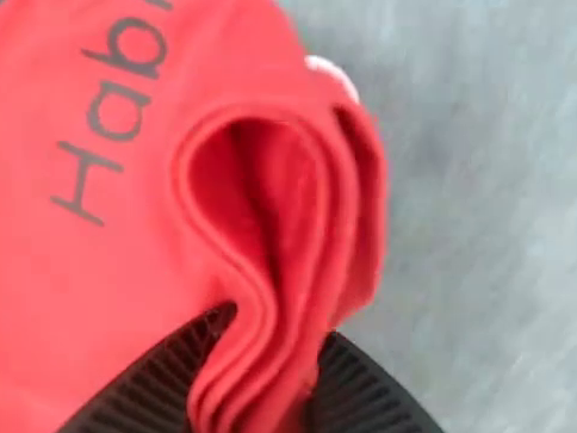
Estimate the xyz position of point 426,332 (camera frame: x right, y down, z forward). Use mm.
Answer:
(54, 46, 216)

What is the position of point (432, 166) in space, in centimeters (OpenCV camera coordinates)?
(5.3, -1.8, 20.0)

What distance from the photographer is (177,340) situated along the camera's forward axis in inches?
4.43

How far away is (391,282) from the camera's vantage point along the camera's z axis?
20.5 cm

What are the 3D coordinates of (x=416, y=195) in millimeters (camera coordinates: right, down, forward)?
(47, -8, 201)

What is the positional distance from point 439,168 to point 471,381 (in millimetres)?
94

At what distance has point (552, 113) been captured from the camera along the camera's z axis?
0.22 m

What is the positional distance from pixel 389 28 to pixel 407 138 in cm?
3.8

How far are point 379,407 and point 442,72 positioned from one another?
0.447 ft

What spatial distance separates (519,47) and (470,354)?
0.403 feet

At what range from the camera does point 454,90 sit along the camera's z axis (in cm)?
19.7

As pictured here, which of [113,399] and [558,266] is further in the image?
[558,266]

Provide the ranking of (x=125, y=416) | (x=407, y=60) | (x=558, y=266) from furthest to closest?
(x=558, y=266) > (x=407, y=60) > (x=125, y=416)

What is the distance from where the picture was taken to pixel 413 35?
18.6 cm

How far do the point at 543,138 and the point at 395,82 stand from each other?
0.07 meters

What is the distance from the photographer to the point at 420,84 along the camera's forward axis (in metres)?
0.19

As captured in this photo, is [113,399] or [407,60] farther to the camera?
[407,60]

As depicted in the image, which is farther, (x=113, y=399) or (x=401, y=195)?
(x=401, y=195)

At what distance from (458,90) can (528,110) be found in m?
0.03

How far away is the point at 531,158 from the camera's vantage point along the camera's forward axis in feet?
0.71

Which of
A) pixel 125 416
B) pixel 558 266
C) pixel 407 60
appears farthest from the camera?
pixel 558 266

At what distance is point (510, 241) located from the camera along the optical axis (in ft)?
0.73

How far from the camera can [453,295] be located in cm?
21.7
